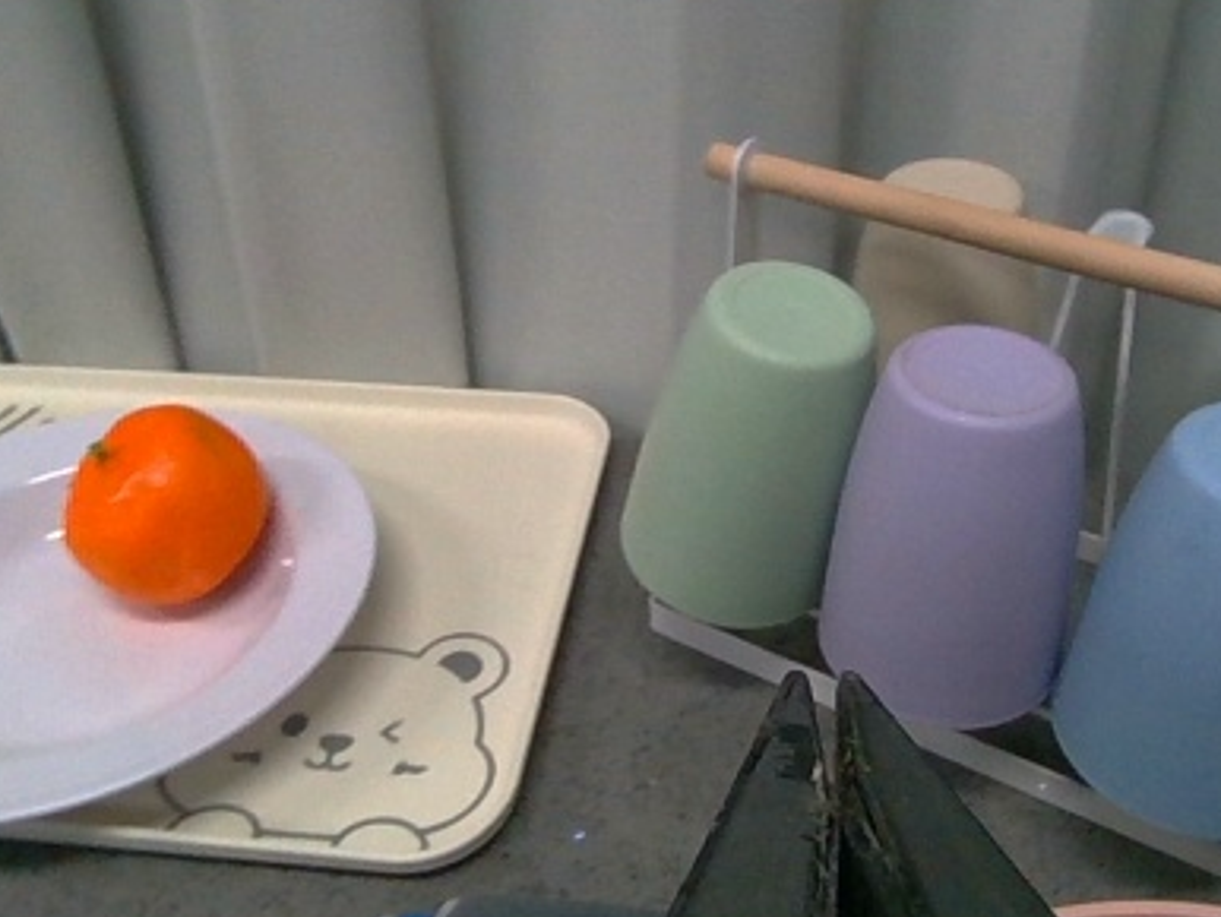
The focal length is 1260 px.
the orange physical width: 7 cm
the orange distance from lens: 46 cm
